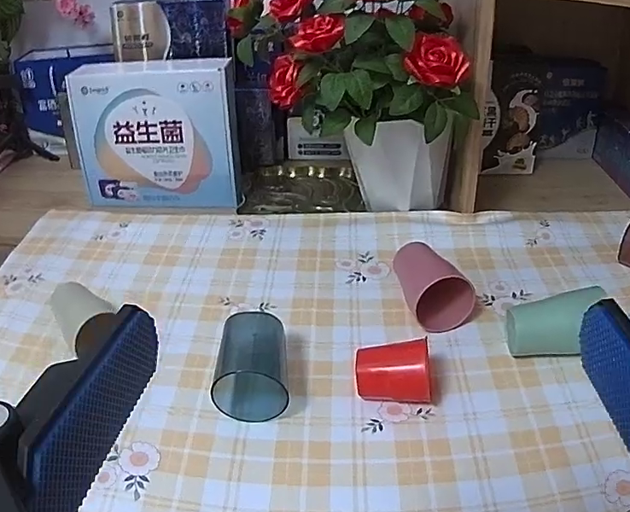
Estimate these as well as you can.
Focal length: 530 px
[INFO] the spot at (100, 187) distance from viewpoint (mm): 854
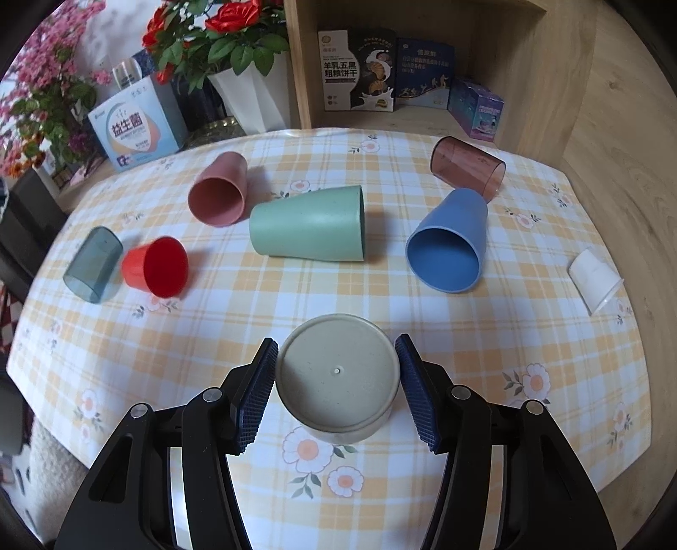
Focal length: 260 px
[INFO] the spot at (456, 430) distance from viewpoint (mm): 61
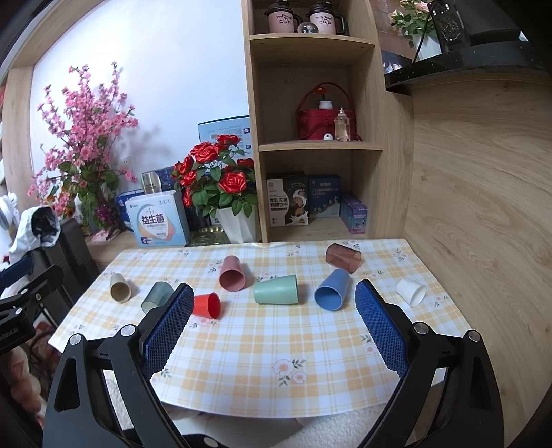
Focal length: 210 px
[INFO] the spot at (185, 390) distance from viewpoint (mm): 296
